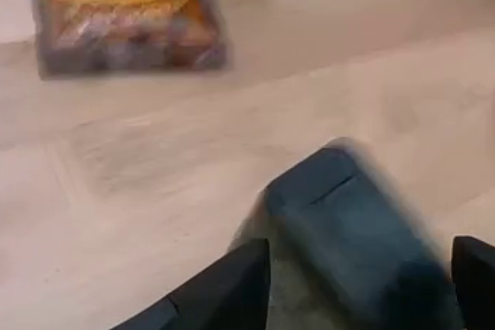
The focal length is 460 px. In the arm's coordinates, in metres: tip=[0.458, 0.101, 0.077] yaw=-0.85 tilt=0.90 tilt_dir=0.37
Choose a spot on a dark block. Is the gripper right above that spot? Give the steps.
Dark block: at (363, 309)
Where the gripper would land: (355, 260)
Gap right in the image ≈ 0.001 m
Gap up in the image ≈ -0.012 m
Image right, in the arm's axes = (cos(yaw), sin(yaw)) = (cos(-0.85), sin(-0.85)) = (0.660, -0.751)
Image up, in the arm's axes = (-sin(yaw), cos(yaw)) = (0.751, 0.660)
Move = gap right * image right + gap up * image up = 0.001 * (0.660, -0.751) + (-0.012) * (0.751, 0.660) = (-0.008, -0.009) m
Target = tip + move = (0.458, 0.101) + (-0.008, -0.009) = (0.450, 0.092) m
Distance to move = sqrt((-0.008)^2 + (-0.009)^2) = 0.012 m
Lined up (within 0.02 m)? 0.012 < 0.02, so yes
